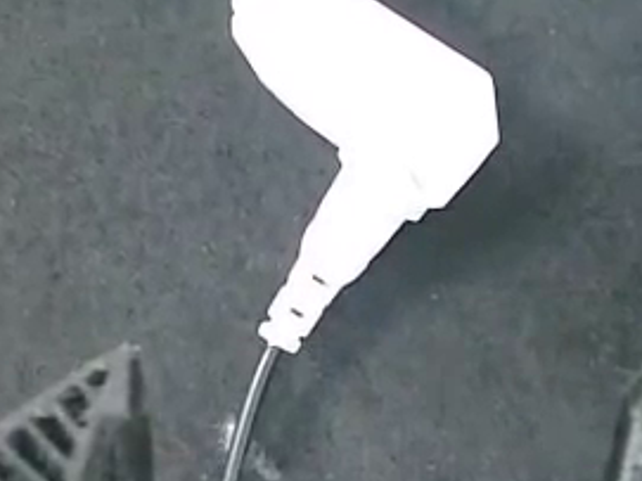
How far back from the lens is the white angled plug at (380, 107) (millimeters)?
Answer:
197 mm
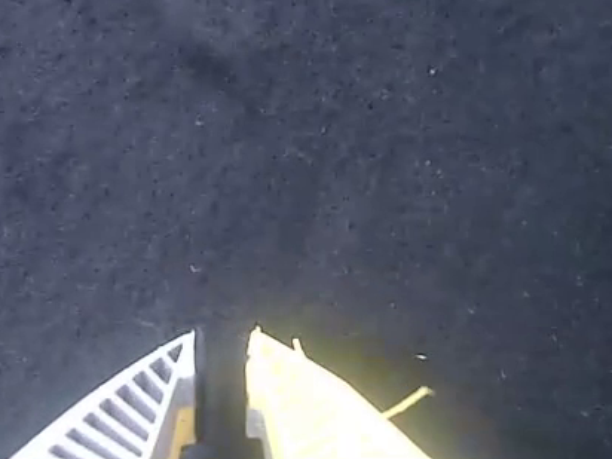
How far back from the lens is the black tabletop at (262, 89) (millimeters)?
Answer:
153 mm
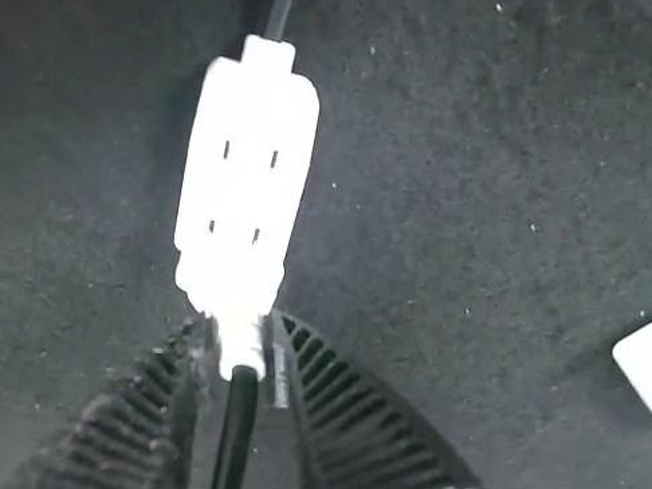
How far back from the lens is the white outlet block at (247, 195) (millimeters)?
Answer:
143 mm
